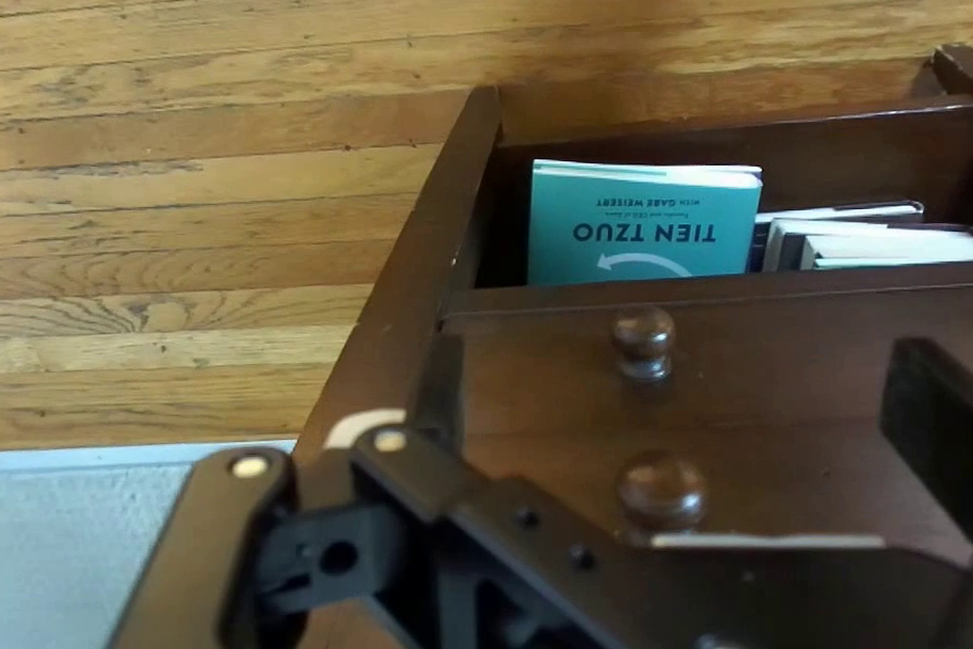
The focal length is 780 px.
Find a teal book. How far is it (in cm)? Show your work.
Position in the image: (645, 222)
Edge pixels: (528, 222), (753, 229)
Size in pixels = √((753 - 528)² + (229 - 222)²) = 225 px
True size ≈ 16.3 cm
Depth = focal length · true size / size in pixels = 780 · 16.3 / 225 = 56.5 cm
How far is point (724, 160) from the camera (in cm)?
60.8
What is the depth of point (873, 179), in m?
0.607
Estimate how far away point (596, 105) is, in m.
0.774
